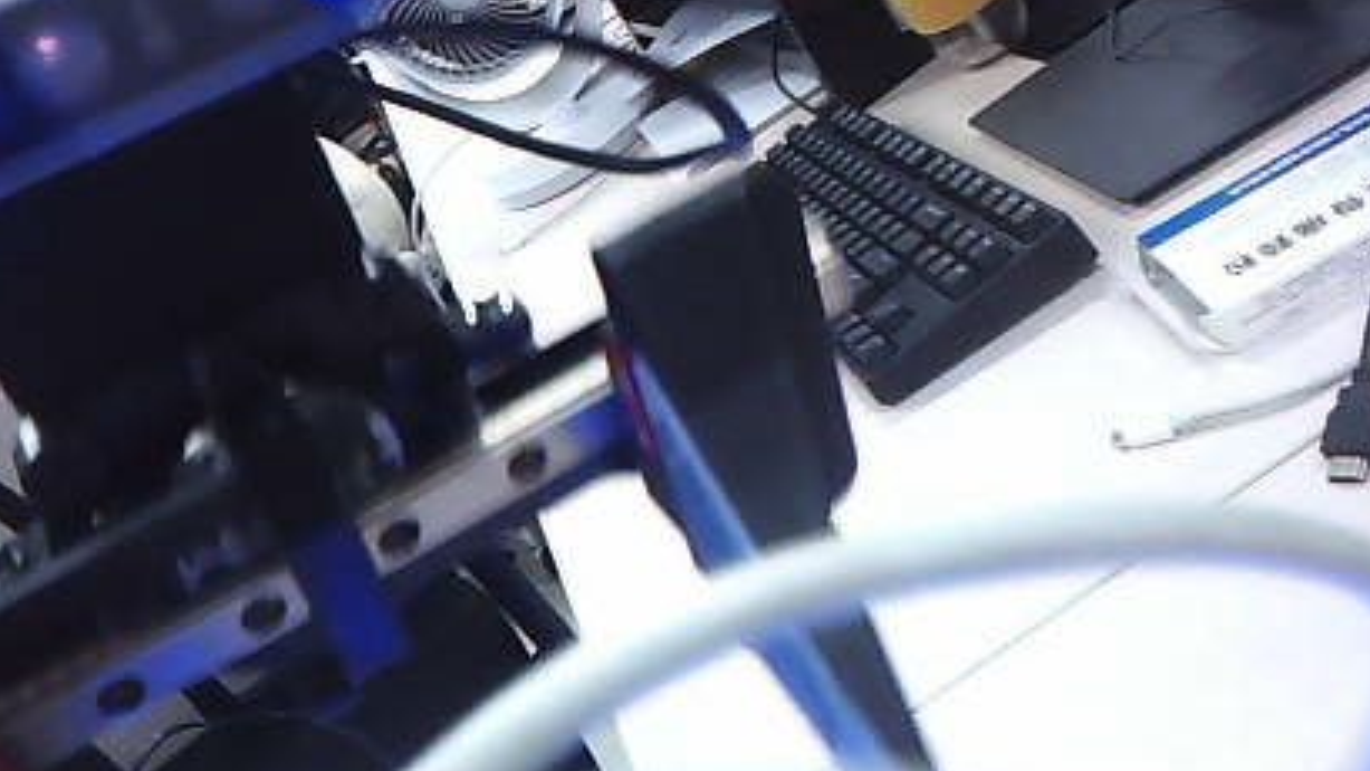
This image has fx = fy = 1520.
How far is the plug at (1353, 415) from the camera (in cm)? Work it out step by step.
Physical size ≈ 3.9 cm
Endpoints: (1353, 380), (1353, 481)
Apparent size = 481 - 380 = 101 px
Depth = focal length · physical size / apparent size = 1520 · 3.9 / 101 = 58.7 cm
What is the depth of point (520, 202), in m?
1.443
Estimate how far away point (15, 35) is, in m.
0.142
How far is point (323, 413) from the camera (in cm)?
20.1
